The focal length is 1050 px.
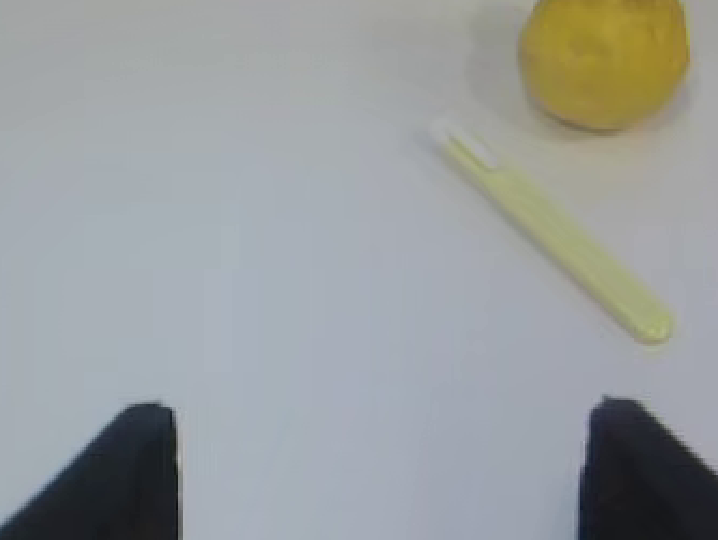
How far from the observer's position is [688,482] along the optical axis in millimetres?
99

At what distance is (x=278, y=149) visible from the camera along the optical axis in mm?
444

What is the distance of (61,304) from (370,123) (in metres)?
0.148

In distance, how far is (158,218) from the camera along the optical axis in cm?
42.5

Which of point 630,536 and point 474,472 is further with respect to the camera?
point 474,472

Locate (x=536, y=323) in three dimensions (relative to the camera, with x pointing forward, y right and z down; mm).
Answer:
(394, 66, 20)

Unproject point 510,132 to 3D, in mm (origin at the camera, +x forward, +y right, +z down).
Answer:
(446, 64, -58)

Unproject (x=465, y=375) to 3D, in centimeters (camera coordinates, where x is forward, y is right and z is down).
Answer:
(38.3, 3.8, 3.8)

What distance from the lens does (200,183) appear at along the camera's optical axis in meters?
0.434

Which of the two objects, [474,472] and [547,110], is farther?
[547,110]

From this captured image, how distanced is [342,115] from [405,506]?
0.578 ft

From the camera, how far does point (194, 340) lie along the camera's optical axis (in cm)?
39.4

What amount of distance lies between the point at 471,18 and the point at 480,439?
211 millimetres

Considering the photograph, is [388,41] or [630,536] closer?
[630,536]

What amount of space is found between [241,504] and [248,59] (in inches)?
8.23

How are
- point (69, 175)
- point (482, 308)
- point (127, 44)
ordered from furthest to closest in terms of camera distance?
point (127, 44) → point (69, 175) → point (482, 308)

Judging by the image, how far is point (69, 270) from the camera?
0.412 metres

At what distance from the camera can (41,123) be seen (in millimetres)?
455

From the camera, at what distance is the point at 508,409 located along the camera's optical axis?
0.375 meters

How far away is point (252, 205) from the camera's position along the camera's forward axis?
1.402 ft

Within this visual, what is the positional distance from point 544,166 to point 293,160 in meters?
0.105

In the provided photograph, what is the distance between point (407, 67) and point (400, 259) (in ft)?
0.342

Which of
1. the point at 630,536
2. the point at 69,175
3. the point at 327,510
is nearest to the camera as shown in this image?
the point at 630,536
